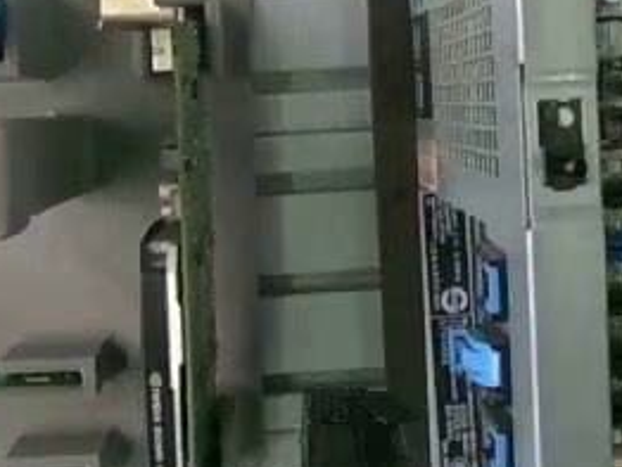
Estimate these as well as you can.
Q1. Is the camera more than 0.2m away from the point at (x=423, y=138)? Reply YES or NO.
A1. YES

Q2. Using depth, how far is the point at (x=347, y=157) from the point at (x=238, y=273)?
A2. roughly 0.062m

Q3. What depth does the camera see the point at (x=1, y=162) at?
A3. roughly 0.220m

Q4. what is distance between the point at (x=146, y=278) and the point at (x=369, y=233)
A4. roughly 0.111m

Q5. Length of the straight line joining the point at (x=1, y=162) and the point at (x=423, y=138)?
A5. roughly 0.163m

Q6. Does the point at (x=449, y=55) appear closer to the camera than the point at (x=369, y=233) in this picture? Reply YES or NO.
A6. YES

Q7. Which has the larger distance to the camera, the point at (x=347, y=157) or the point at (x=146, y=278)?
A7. the point at (x=347, y=157)

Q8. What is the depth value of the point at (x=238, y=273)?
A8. roughly 0.369m

